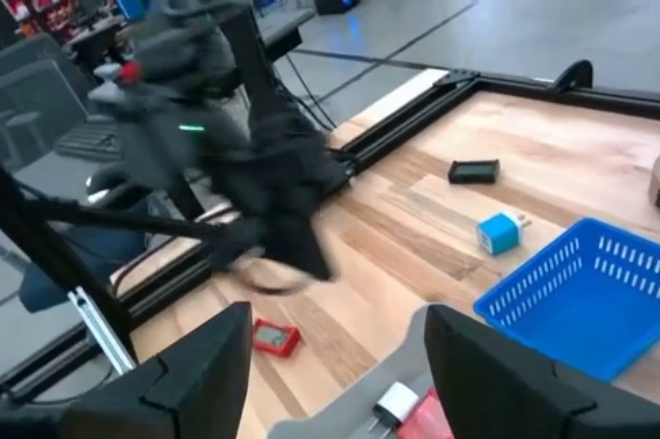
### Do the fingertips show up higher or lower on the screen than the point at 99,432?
In the photo, the fingertips appear higher than the point at 99,432.

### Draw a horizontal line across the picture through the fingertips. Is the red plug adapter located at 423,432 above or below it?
In the picture, the red plug adapter located at 423,432 is below the fingertips.

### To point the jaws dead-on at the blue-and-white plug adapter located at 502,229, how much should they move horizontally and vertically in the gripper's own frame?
Go 21.7 centimetres to the right and 9.8 centimetres down.

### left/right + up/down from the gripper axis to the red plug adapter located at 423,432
Aligning the claw with the red plug adapter located at 423,432 in the gripper frame takes 9.4 centimetres to the right and 22.1 centimetres down.

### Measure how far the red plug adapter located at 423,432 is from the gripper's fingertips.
About 30.9 centimetres straight-line.

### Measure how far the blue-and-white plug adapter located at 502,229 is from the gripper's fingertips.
About 44.0 centimetres straight-line.

